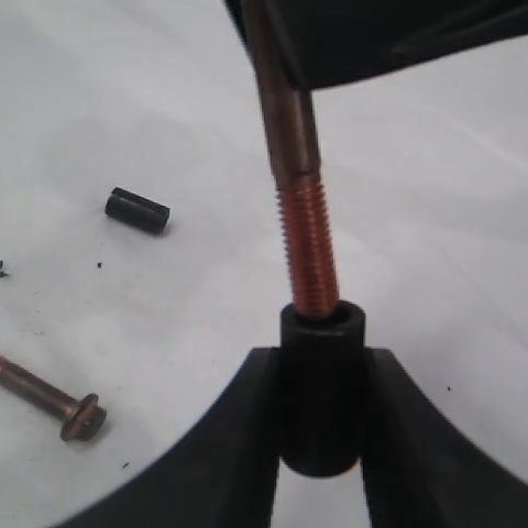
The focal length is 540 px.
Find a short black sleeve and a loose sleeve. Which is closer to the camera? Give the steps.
Short black sleeve: pixel (322, 410), depth: about 10.5 cm
Loose sleeve: pixel (138, 210), depth: about 32.7 cm
Comparison: 10.5 < 32.7
Closer: short black sleeve
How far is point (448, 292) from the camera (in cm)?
41.9
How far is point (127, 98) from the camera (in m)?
0.45
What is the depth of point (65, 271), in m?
0.29
